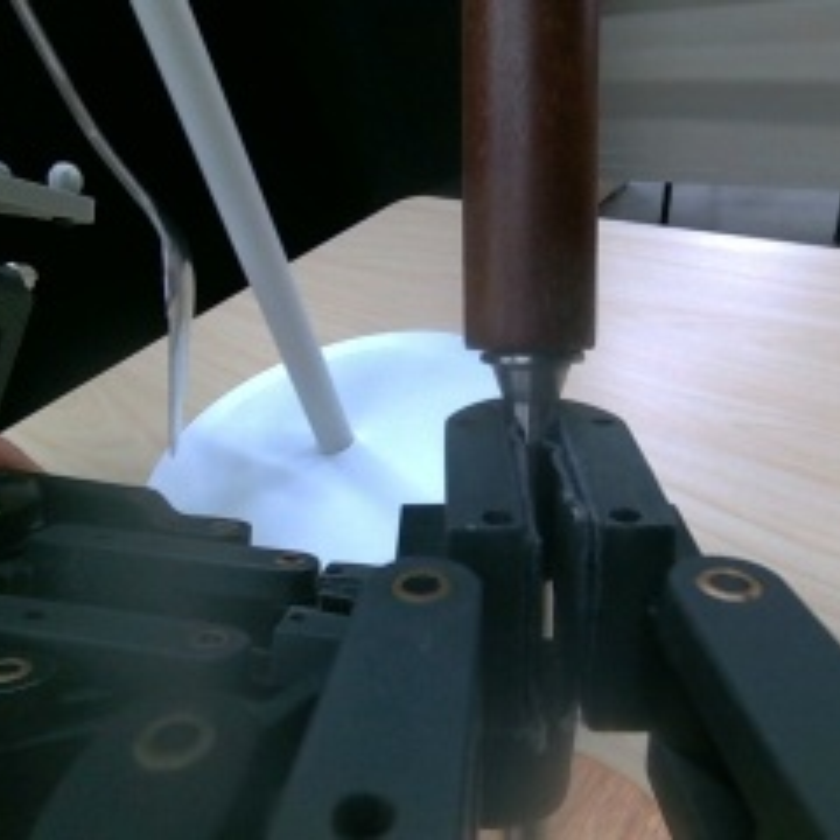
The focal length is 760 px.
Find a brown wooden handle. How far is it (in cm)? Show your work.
Pixel: (526, 36)
Edges: (463, 176), (596, 176)
Span in the image = 596 − 463 = 133 px
Real span ≈ 1.7 cm
Depth = focal length × real span / span in the image = 760 × 1.7 / 133 = 9.7 cm
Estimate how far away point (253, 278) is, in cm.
33.0
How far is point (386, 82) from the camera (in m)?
1.11
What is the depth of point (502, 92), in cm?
9.1
